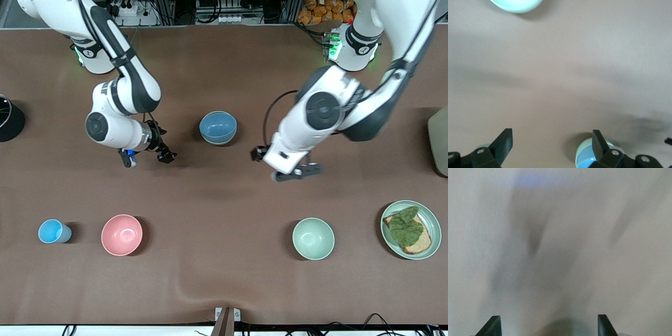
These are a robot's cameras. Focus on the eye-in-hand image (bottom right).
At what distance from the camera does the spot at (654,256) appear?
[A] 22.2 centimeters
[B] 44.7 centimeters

A

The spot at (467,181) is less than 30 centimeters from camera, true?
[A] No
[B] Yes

B

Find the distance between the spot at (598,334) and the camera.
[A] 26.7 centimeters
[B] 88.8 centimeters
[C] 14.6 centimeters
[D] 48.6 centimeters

C

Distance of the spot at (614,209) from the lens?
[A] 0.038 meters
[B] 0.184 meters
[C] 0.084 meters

B

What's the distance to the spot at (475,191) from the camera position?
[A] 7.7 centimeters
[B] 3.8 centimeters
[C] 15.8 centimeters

C

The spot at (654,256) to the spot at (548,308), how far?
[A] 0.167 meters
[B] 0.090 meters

A

